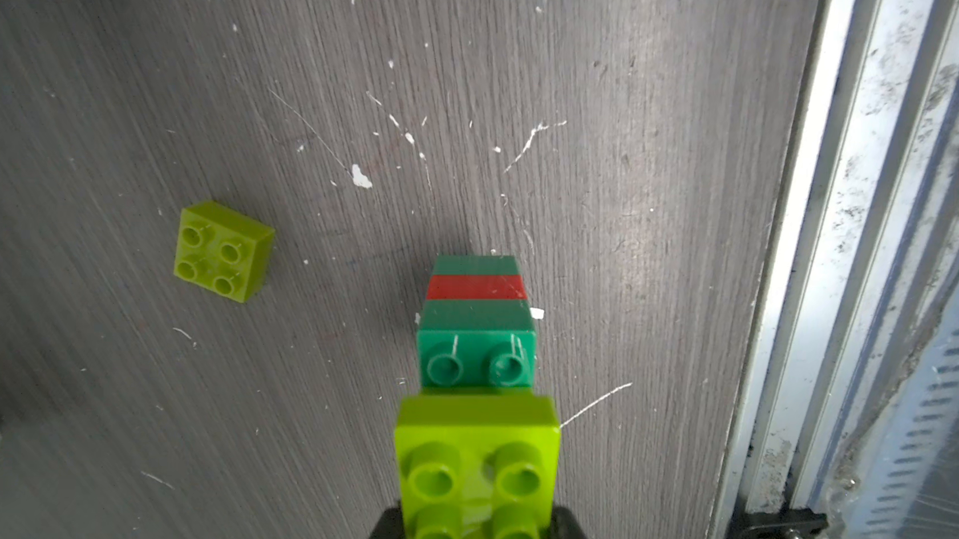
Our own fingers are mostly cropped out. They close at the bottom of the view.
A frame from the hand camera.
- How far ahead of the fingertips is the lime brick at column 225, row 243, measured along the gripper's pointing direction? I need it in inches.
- 3.8 inches
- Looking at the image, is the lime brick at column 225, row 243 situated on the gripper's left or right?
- left
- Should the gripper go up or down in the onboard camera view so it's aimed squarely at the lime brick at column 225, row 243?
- up
